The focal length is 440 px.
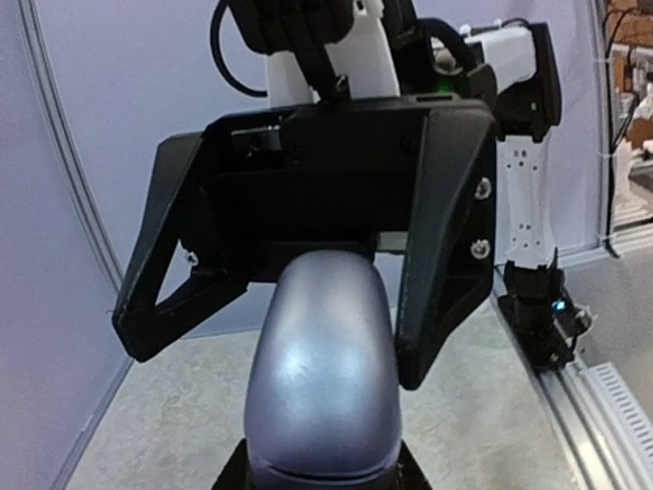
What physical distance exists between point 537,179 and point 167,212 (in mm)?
490

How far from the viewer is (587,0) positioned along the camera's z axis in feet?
2.033

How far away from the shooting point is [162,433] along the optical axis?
62.9cm

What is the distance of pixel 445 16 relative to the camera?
65.8 cm

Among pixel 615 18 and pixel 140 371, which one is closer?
pixel 615 18

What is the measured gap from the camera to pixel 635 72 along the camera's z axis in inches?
29.47

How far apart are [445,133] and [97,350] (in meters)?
0.857

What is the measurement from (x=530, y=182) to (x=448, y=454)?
1.156ft

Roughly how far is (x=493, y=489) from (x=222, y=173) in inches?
18.56

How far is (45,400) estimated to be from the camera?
0.603 metres

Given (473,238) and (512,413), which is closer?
(473,238)

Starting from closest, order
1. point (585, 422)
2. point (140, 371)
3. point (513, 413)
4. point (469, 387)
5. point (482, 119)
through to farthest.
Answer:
point (482, 119), point (585, 422), point (513, 413), point (469, 387), point (140, 371)

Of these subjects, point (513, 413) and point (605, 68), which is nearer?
point (513, 413)

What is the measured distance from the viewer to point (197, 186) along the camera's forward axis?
144 millimetres

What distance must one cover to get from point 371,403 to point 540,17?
802 mm

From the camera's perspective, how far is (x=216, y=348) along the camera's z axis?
0.821 m

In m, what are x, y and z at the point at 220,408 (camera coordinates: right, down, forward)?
(-0.169, 0.262, 0.667)

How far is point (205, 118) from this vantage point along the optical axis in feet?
2.446

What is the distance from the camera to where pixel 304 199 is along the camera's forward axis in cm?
16.2

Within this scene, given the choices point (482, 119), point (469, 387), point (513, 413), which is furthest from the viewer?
point (469, 387)

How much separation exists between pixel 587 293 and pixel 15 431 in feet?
3.196

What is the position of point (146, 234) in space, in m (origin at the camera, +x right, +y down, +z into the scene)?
(-0.052, -0.003, 0.122)

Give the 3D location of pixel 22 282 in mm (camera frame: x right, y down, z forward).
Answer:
(-497, 66, 611)
